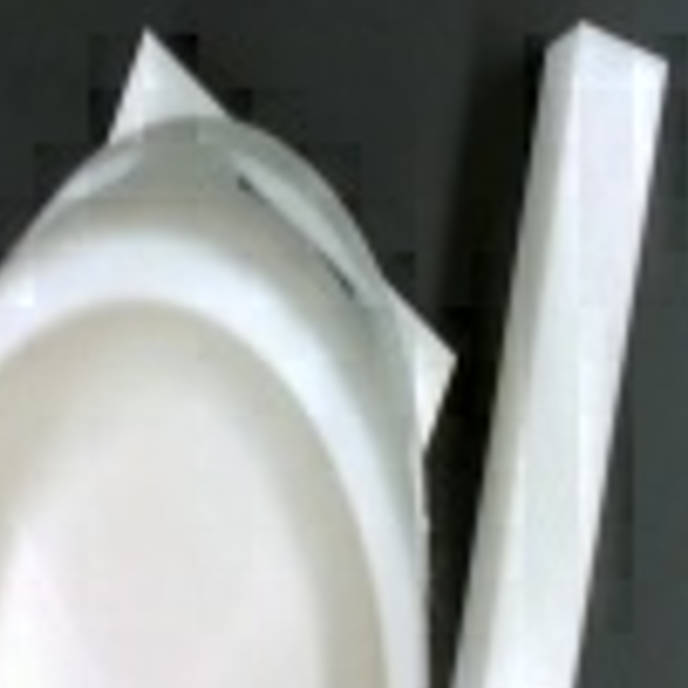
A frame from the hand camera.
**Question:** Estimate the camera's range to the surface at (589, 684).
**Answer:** The depth is 27.2 cm.

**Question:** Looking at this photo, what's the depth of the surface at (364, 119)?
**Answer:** That's 26.4 cm.

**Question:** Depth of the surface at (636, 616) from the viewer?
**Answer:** Roughly 27.2 cm from the viewpoint.

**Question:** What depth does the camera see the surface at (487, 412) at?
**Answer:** The surface at (487, 412) sits about 26.8 cm away.

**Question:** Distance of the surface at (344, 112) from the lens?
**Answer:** Maybe 26.3 cm.

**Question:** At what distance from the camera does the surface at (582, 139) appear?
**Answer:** About 23.6 cm from the camera.

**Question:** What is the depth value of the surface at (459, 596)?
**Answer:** It's about 26.8 cm away.

